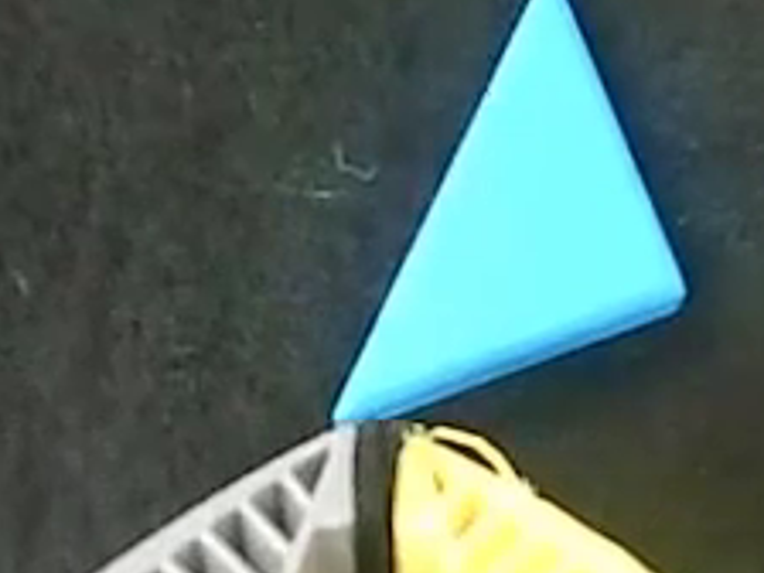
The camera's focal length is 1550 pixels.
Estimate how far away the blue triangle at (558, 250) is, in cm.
14.0
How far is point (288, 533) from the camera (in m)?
0.117
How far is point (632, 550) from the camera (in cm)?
14.1
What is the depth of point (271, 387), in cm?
14.6
